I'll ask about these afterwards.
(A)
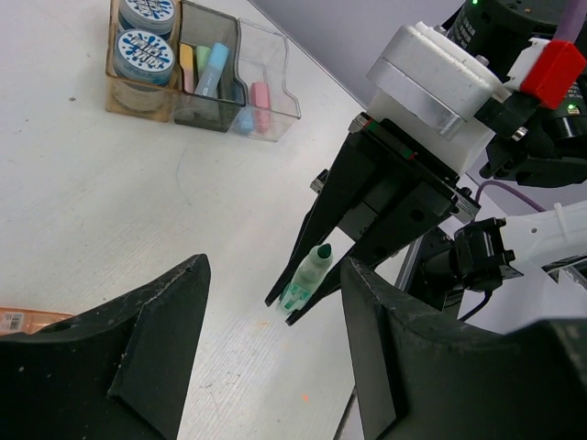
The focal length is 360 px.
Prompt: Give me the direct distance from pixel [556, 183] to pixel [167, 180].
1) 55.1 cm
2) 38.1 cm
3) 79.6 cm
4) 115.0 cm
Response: 2) 38.1 cm

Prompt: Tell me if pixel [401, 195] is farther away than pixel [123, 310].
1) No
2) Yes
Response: 2) Yes

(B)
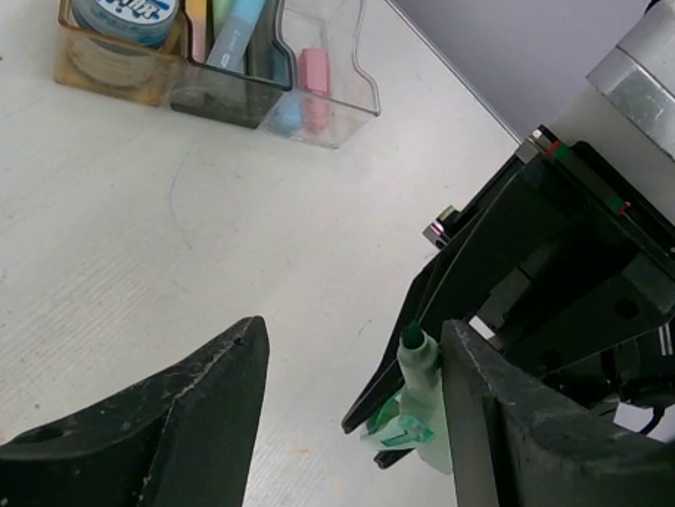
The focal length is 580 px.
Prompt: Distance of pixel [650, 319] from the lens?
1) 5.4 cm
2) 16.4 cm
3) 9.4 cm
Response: 2) 16.4 cm

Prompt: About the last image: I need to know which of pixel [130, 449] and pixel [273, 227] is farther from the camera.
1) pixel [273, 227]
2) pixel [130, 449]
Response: 1) pixel [273, 227]

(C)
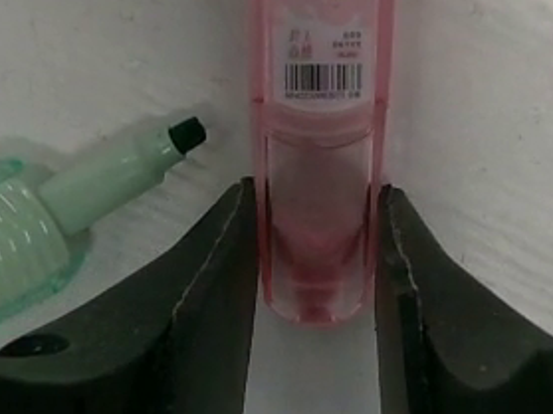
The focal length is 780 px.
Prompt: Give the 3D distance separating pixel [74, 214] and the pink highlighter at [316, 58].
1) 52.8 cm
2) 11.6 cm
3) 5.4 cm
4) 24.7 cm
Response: 3) 5.4 cm

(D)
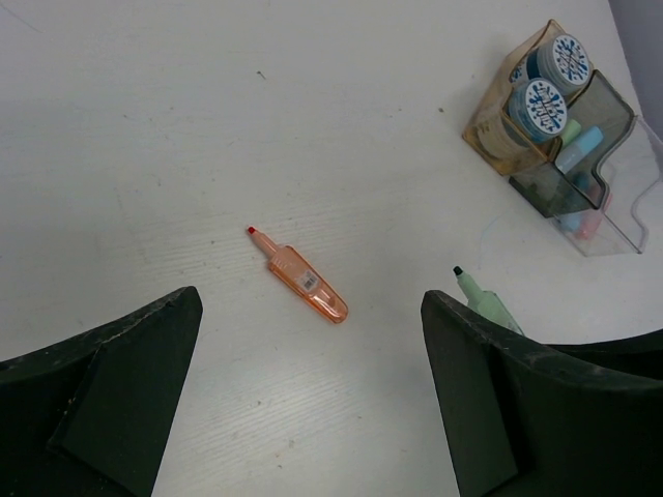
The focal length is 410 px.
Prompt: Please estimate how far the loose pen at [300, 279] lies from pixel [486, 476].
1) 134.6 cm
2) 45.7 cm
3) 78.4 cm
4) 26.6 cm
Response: 4) 26.6 cm

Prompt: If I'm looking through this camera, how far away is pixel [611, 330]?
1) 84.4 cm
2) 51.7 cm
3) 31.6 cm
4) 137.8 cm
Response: 2) 51.7 cm

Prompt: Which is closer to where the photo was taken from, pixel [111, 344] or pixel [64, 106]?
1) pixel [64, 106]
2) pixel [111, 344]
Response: 2) pixel [111, 344]

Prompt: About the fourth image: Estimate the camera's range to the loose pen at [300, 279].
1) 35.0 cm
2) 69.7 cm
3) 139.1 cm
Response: 1) 35.0 cm

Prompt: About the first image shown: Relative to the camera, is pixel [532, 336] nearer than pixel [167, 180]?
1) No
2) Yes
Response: 2) Yes

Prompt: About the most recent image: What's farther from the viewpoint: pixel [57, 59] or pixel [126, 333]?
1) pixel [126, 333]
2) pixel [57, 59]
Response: 2) pixel [57, 59]

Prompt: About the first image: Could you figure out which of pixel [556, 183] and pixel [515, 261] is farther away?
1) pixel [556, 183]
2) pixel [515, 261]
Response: 2) pixel [515, 261]

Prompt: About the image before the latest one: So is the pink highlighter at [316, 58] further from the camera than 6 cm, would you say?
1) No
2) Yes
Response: 2) Yes

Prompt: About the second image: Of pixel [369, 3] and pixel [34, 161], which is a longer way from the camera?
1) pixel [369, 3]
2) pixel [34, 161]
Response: 1) pixel [369, 3]

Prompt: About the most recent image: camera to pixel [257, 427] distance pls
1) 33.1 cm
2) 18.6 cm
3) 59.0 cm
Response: 1) 33.1 cm

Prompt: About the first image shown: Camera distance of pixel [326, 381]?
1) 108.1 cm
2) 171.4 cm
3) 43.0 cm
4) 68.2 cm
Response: 3) 43.0 cm

